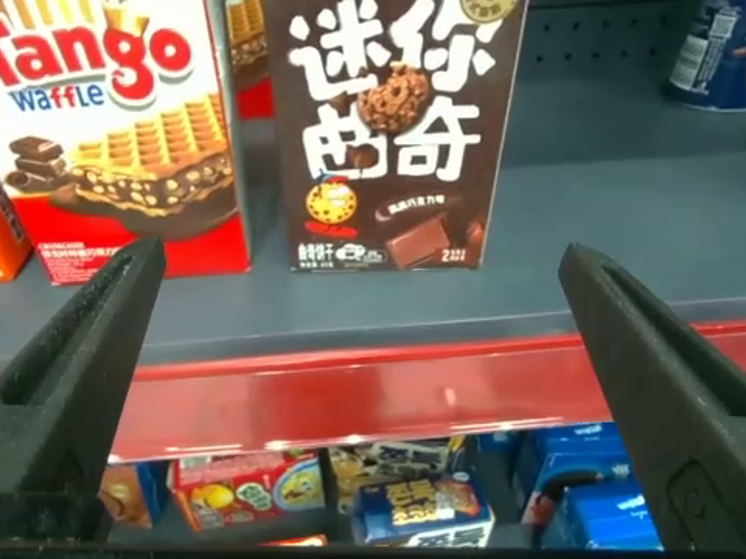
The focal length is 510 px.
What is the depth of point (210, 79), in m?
0.173
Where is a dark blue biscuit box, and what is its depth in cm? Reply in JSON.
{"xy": [426, 511], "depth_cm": 39.9}
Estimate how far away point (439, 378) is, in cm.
19.9
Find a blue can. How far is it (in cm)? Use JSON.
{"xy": [745, 36], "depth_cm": 33.9}
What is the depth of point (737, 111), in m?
0.369
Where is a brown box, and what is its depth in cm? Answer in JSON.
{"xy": [392, 69], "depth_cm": 17.9}
